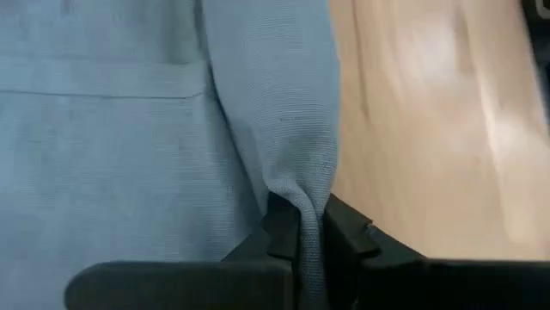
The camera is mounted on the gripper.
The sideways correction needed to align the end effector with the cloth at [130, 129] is 7 centimetres left.
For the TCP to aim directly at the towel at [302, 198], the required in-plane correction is 0 centimetres left and 1 centimetre up.
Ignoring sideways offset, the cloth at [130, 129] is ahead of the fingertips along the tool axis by 1 centimetre.
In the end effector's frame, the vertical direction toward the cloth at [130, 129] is up.
